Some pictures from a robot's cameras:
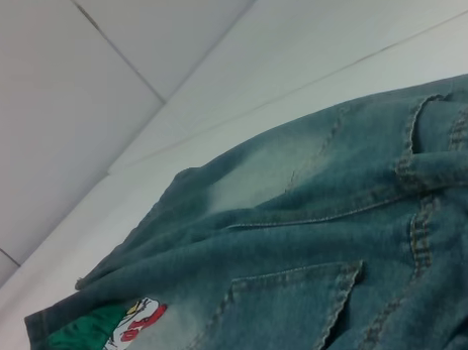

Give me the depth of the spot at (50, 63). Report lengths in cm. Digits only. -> 103
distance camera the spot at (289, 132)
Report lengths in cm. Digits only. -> 51
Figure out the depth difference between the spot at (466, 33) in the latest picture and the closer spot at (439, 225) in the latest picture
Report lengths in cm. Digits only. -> 25
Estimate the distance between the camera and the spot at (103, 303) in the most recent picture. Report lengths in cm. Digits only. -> 53
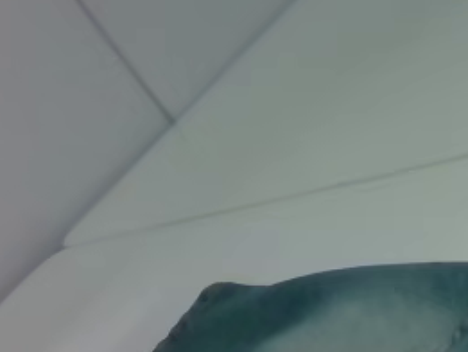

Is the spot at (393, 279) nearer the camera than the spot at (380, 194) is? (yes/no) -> Yes
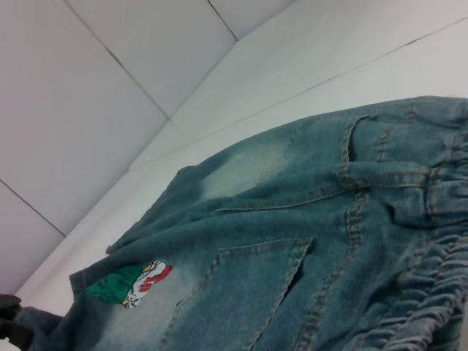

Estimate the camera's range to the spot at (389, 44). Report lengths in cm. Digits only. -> 55
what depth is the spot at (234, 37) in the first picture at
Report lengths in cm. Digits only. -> 122
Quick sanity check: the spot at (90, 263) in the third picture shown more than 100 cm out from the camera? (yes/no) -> No
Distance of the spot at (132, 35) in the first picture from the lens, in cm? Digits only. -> 114
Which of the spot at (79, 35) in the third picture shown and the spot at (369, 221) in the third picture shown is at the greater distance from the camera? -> spot at (79, 35) in the third picture shown
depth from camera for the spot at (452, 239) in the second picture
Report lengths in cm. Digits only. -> 58
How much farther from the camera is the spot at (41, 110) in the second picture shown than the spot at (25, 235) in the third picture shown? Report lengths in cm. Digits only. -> 19
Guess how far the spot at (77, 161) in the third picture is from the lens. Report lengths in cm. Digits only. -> 99
